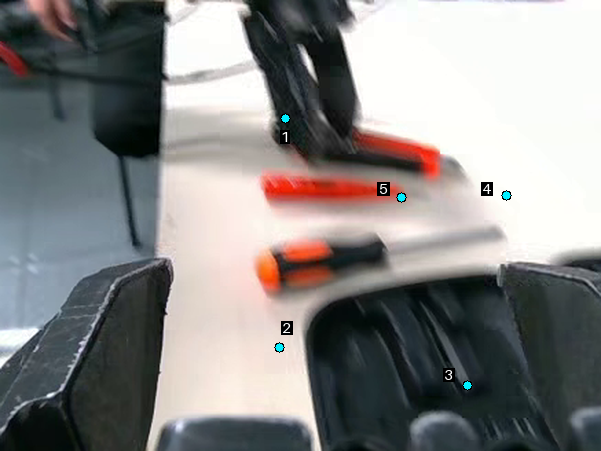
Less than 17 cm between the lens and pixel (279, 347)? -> no
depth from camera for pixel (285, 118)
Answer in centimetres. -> around 35.0 cm
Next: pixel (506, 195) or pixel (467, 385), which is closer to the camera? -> pixel (467, 385)
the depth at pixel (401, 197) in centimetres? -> around 40.0 cm
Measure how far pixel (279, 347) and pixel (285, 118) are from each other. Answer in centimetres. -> around 14.2 cm
